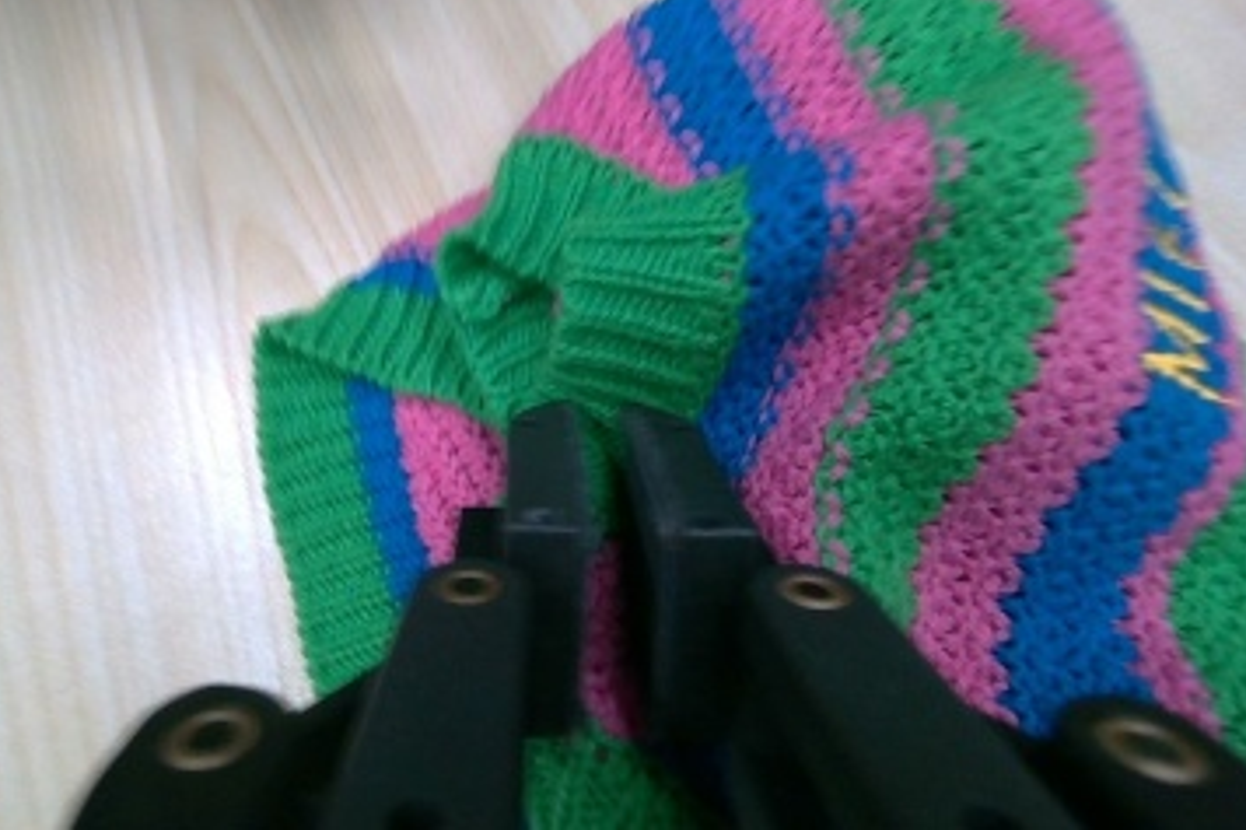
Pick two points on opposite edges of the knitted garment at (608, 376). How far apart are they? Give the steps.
Physical size ≈ 13.2 cm
Edge pixels: (257, 376), (1244, 376)
Apparent size = 1244 - 257 = 987 px
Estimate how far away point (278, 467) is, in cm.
12.2
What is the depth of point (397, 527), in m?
0.10
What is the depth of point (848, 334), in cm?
8.1
